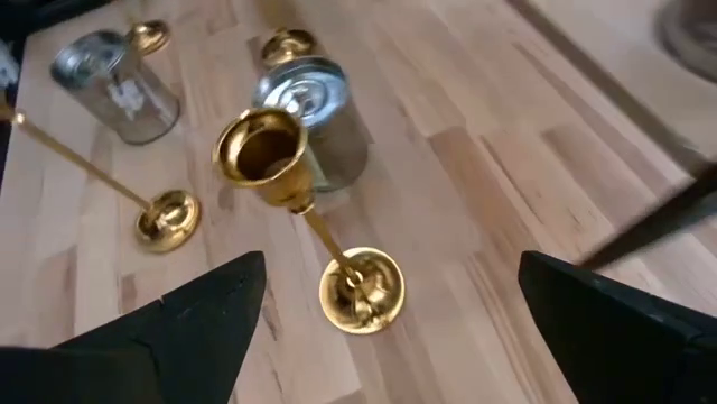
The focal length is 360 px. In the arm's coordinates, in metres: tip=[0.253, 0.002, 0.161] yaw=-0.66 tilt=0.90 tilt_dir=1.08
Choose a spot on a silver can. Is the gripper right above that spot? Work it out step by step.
Silver can: pixel (98, 69)
Going straight down, the gripper lands at: (432, 352)
Gap right in the image ≈ -0.282 m
Gap up in the image ≈ 0.236 m
Image right, in the arm's axes = (cos(yaw), sin(yaw)) = (cos(-0.66), sin(-0.66)) = (0.790, -0.613)
Image up, in the arm's axes = (-sin(yaw), cos(yaw)) = (0.613, 0.790)
Move = gap right × image right + gap up × image up = -0.282 × (0.790, -0.613) + 0.236 × (0.613, 0.790) = (-0.078, 0.359) m
Target = tip + move = (0.253, 0.002) + (-0.078, 0.359) = (0.175, 0.361) m
Length of the move = √((-0.078)² + 0.359²) = 0.367 m
Lined up (within 0.02 m)? 0.367 ≥ 0.02, so no
